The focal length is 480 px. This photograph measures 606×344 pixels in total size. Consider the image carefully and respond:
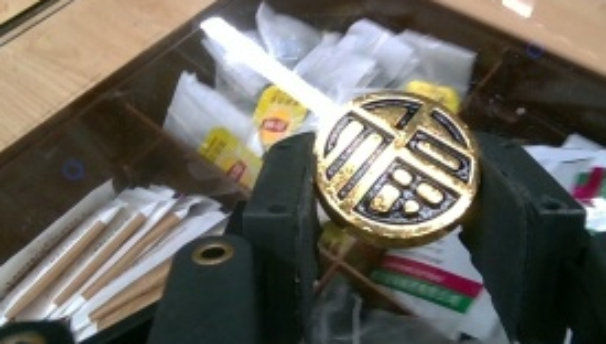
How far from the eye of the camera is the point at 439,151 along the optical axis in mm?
93

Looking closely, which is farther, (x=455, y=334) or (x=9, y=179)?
(x=9, y=179)

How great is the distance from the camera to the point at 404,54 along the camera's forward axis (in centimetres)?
21.9

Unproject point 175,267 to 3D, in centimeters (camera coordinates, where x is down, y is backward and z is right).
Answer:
(1.3, -6.8, -1.7)

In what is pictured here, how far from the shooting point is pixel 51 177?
205 mm

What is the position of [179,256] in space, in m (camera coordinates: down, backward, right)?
(0.012, -0.070, -0.017)

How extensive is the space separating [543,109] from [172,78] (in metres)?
0.17

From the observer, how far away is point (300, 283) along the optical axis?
76 millimetres

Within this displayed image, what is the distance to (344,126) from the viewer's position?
10.1 cm

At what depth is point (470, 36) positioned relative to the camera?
0.22 metres

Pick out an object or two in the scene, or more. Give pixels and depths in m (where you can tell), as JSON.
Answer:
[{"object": "gold knob", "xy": [395, 170], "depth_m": 0.092}, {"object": "glass lid", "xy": [104, 106]}, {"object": "dark compartment box", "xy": [157, 124], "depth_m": 0.228}]

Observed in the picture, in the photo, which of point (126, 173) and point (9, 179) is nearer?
point (9, 179)

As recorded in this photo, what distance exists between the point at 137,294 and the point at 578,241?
148mm

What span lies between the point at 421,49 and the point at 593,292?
0.18 m

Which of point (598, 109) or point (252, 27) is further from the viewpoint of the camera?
point (252, 27)

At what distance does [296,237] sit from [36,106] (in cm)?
27.2

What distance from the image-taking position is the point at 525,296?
7.3 centimetres

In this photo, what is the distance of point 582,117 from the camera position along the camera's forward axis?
0.20 m
